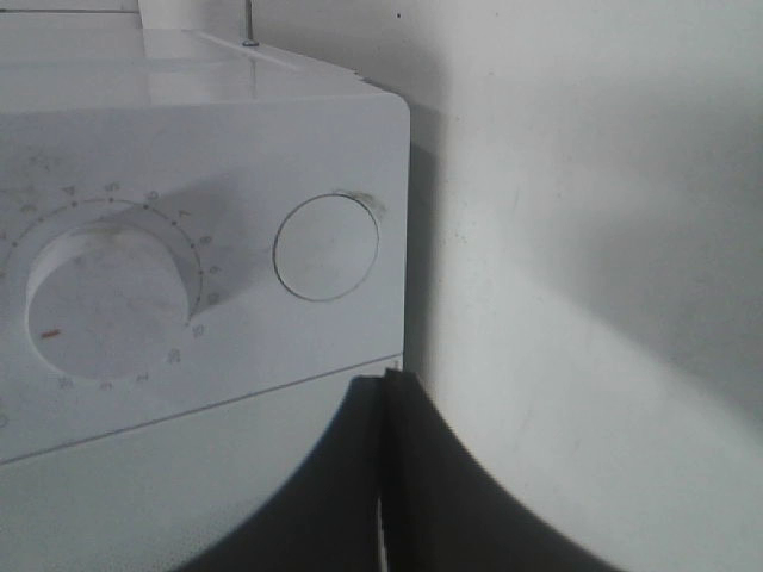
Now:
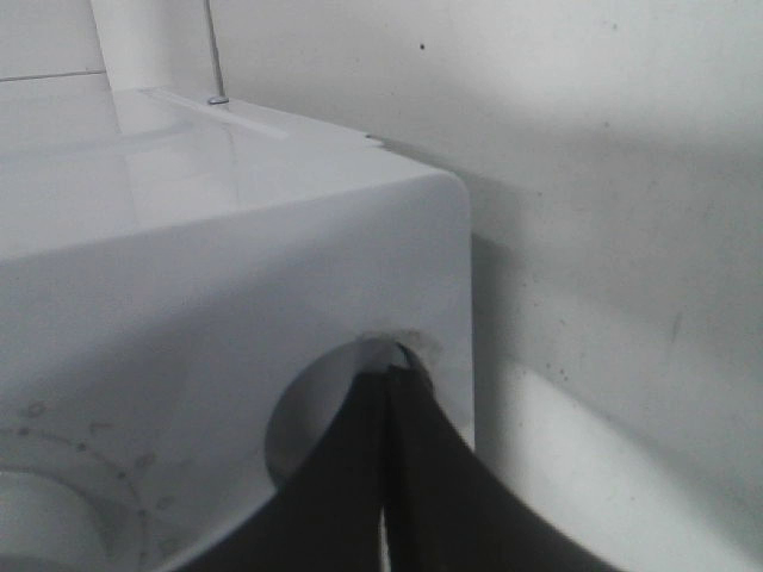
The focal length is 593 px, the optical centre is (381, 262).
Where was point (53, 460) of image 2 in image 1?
[158, 226]
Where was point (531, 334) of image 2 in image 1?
[448, 214]
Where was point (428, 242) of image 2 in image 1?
[382, 139]
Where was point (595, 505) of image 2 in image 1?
[474, 322]
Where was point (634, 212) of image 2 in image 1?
[502, 128]
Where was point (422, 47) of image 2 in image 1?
[398, 15]
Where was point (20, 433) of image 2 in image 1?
[143, 208]
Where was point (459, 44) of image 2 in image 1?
[421, 17]
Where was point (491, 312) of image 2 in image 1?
[428, 203]
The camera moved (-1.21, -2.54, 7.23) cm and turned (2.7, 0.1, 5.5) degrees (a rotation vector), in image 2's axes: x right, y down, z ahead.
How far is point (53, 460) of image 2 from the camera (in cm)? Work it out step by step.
Same point in image 1: (158, 226)
Lens distortion: small
With the camera's turn undone = (158, 226) rotated by (-2.7, -0.1, -5.5) degrees = (156, 275)
Parallax in y = 275 - 460 = -185 px
Pixels from centre = 275 - 262 = 13 px
Depth = (focal length · move down - pixels from centre · move ahead) / parallax = (593 · (-2.54) - 13 · 7.23) / (-185) = (-1506.22 - 93.99) / (-185) = -1600.21 / (-185) = 8.6 cm
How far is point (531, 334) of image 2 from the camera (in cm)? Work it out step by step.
Same point in image 1: (448, 214)
Lens distortion: small
With the camera's turn undone = (448, 214) rotated by (-2.7, -0.1, -5.5) degrees = (443, 236)
Parallax in y = 236 - 334 = -98 px
Pixels from centre = 236 - 262 = -26 px
Depth = (focal length · move down - pixels from centre · move ahead) / parallax = (593 · (-2.54) - (-26) · 7.23) / (-98) = (-1506.22 - (-187.98)) / (-98) = -1318.24 / (-98) = 13.5 cm
